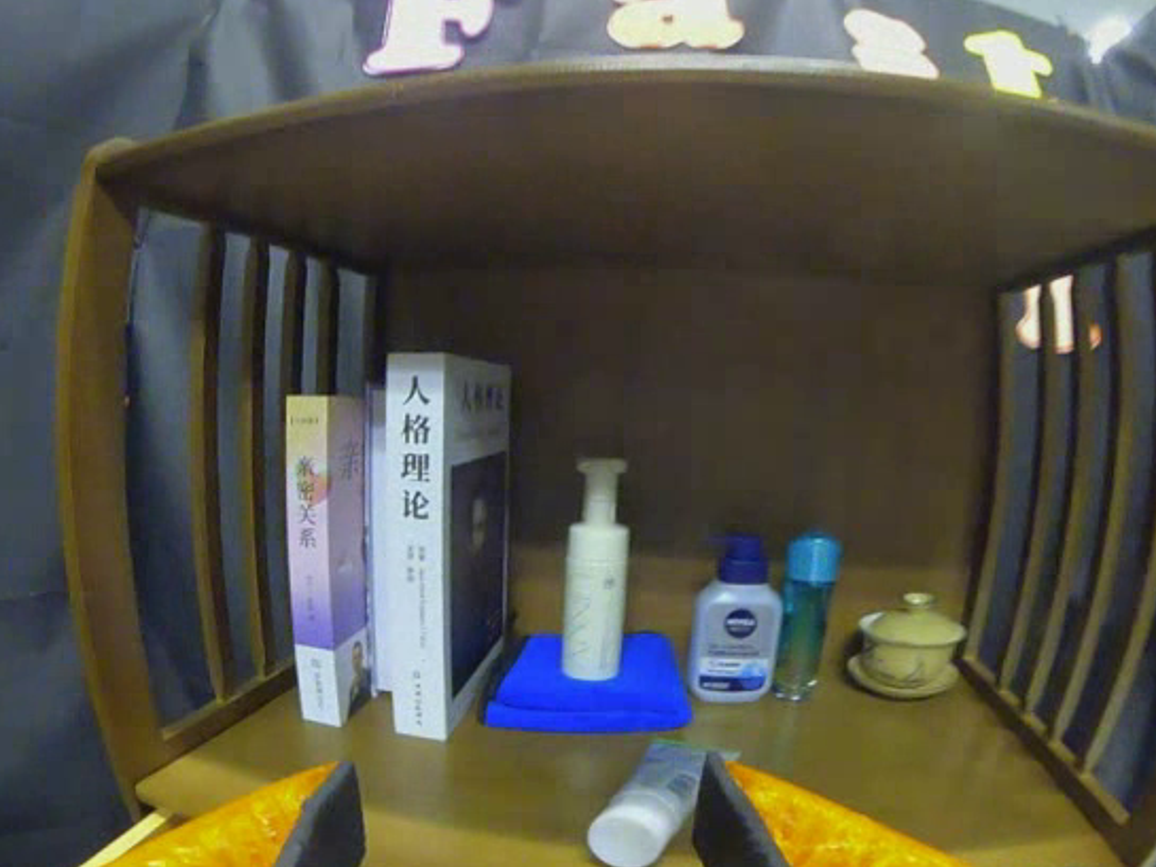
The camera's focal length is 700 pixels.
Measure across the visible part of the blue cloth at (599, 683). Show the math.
Actual span ≈ 12.2 cm
Edges: (501, 683), (681, 683)
Apparent span = 681 - 501 = 180 px
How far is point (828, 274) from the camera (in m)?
0.497
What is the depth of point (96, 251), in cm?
27.0
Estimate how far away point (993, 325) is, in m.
0.468
